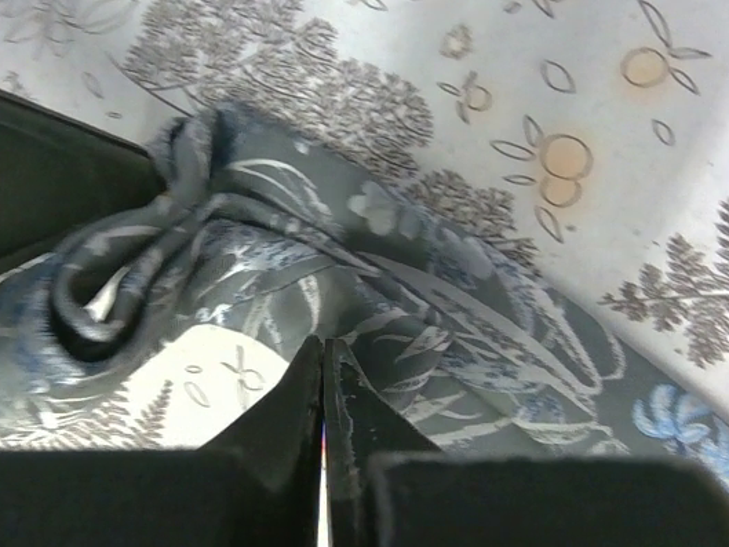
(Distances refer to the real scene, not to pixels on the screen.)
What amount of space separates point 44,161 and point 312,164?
0.206 feet

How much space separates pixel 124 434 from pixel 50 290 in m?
0.091

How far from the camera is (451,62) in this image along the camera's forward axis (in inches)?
5.65

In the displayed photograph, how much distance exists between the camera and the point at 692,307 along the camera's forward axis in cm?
13.8

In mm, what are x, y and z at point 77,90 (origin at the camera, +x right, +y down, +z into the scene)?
(-87, -56, 176)

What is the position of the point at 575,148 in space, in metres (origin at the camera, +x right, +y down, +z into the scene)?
(0.048, -0.029, 0.139)

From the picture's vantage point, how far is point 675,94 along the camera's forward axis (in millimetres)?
132

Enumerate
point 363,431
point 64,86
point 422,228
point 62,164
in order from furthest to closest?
point 64,86 → point 422,228 → point 62,164 → point 363,431

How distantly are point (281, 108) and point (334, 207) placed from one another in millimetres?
31

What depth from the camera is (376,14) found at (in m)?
0.146

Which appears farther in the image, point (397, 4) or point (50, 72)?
point (50, 72)

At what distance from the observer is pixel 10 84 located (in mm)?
183

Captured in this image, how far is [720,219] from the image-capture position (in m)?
0.134

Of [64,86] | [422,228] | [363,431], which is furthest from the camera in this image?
[64,86]

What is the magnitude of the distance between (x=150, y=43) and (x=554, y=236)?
12.2 cm

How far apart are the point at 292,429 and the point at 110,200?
78 millimetres

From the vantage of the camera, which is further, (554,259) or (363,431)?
(554,259)

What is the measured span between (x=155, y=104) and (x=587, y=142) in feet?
0.383

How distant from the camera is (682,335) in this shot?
140 millimetres

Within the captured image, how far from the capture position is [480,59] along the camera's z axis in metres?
0.142

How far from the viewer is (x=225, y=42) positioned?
15.9 centimetres

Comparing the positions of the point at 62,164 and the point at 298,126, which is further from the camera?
the point at 298,126

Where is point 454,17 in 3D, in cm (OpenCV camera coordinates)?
(2.1, -6.0, 14.2)
